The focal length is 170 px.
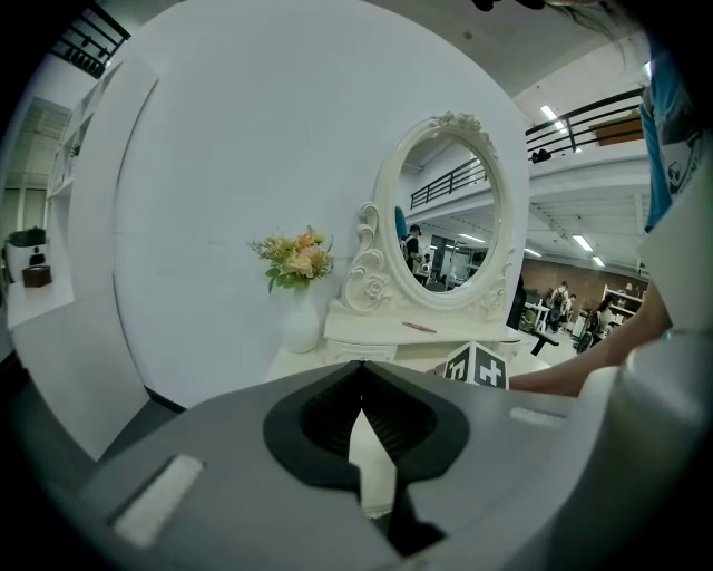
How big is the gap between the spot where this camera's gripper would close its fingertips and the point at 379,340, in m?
0.293

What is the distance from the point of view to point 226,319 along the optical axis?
488mm

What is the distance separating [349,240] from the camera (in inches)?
19.07

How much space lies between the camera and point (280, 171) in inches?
16.22

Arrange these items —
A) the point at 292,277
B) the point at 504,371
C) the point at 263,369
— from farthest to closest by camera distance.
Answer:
1. the point at 263,369
2. the point at 292,277
3. the point at 504,371

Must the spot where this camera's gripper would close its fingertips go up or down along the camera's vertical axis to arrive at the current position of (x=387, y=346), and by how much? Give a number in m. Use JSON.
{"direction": "down", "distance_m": 0.105}

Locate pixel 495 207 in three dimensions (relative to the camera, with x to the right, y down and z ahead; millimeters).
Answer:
(541, -291, 529)

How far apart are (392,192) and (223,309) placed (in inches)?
25.95

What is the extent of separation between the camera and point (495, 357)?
167 millimetres

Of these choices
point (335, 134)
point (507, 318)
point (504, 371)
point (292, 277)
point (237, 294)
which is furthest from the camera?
point (507, 318)

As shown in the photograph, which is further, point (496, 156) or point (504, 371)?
point (496, 156)

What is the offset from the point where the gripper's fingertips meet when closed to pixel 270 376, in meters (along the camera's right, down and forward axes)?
(-0.203, 0.156, 0.205)

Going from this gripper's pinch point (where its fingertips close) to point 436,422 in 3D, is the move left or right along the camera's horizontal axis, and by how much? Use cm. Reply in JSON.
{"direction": "right", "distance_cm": 1.8}

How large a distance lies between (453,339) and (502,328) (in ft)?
1.079

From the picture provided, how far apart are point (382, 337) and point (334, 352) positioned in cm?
12.2

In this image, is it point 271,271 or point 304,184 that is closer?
point 271,271

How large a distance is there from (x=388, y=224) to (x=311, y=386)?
1.460 ft

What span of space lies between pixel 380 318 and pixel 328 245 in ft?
0.878

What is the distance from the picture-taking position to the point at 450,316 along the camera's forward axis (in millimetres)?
547

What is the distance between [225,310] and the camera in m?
0.481

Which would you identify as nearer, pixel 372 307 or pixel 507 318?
pixel 372 307

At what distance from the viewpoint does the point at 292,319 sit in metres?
0.398

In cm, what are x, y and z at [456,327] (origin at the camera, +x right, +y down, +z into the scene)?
(33.0, 15.7, 51.5)

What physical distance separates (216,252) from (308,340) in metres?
0.403

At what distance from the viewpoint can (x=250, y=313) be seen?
494mm

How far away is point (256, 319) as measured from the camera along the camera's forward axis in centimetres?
50.1

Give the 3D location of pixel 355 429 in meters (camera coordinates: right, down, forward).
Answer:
(-0.005, 0.254, 0.232)
